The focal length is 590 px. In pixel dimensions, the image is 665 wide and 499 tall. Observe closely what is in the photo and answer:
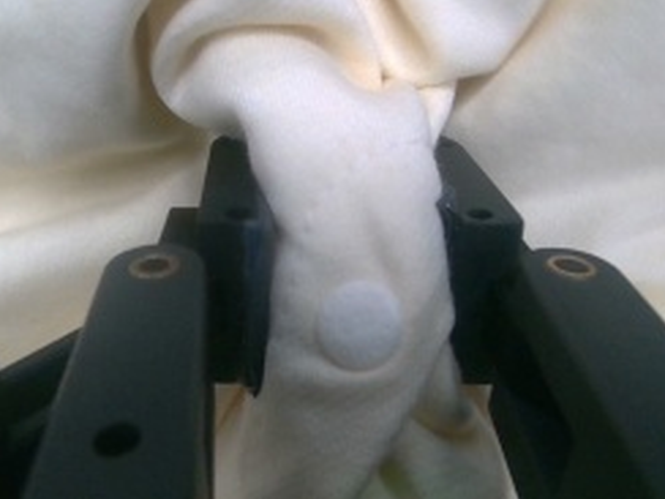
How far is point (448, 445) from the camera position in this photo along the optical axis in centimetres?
8.6

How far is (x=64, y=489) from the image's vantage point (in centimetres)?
4.8

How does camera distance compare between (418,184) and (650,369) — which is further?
(418,184)

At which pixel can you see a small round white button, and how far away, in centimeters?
(361, 325), 8.0 centimeters

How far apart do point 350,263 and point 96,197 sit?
0.147 feet

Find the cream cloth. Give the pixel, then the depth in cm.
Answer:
(355,246), 8.4 cm

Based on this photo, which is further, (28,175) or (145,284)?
(28,175)

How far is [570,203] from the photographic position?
0.356 ft

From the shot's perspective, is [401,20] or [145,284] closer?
[145,284]

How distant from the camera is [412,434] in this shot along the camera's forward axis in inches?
3.37

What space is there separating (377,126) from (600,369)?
0.146 ft

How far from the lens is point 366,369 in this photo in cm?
8.0

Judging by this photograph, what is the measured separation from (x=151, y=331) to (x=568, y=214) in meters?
0.078

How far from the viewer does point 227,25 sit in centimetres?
8.7

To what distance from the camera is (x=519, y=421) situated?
0.263 ft

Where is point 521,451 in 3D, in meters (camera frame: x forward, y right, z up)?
(0.080, 0.025, -0.026)

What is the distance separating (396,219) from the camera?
8.6 centimetres

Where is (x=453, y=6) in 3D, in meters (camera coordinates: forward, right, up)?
(0.095, 0.019, 0.039)
